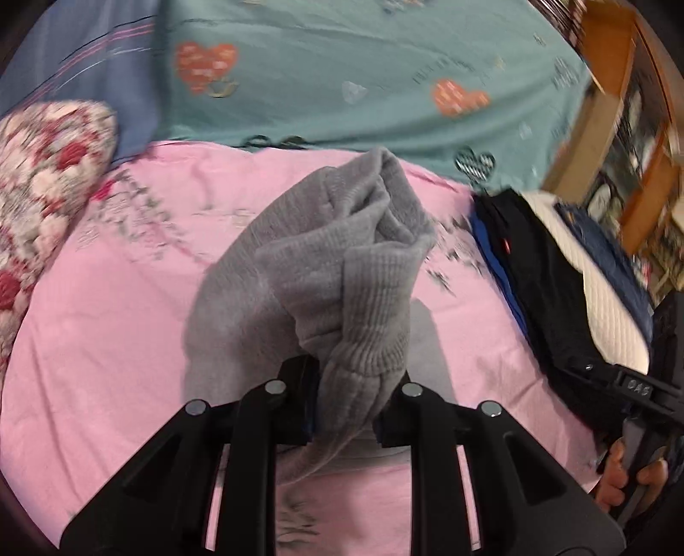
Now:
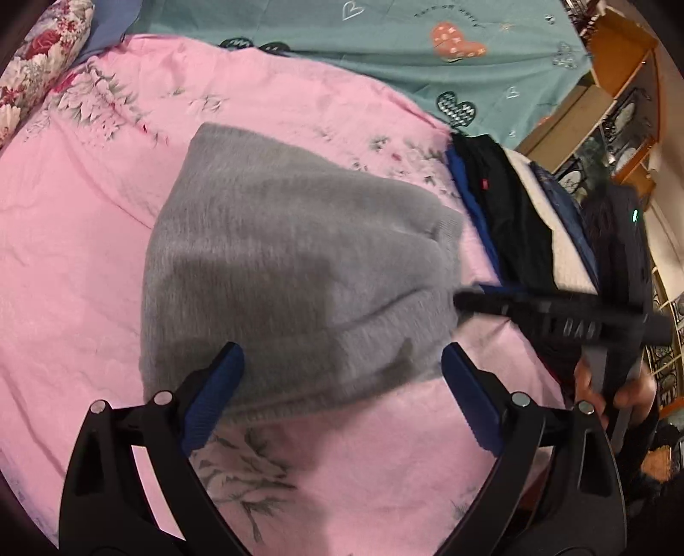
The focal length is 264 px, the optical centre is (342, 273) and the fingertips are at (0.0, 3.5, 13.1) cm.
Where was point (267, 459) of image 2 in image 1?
[300, 514]
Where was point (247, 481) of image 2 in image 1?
[283, 527]
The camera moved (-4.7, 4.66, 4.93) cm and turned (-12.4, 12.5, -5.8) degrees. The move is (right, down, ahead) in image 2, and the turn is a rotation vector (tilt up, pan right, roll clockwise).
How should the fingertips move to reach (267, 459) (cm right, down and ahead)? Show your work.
Match in image 1: (300, 514)
Lens distortion: too large to triangulate
Depth ≈ 14.7 cm
Right of the camera ≈ -5.3 cm
Down from the camera ≈ 13.2 cm
Offset = (right, down, depth) - fingertips = (-5.3, 13.2, 14.7) - (0.0, 3.5, 13.1) = (-5.3, 9.7, 1.6) cm
Between the fingers? no
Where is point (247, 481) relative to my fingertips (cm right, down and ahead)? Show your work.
Match in image 1: (283, 527)
Lens distortion: too large to triangulate
Depth ≈ 13.0 cm
Right of the camera ≈ -6.5 cm
Down from the camera ≈ 14.3 cm
Offset = (right, down, depth) - fingertips = (-6.5, 14.3, 13.0) - (0.0, 3.5, 13.1) = (-6.5, 10.8, -0.1) cm
Between the fingers? no
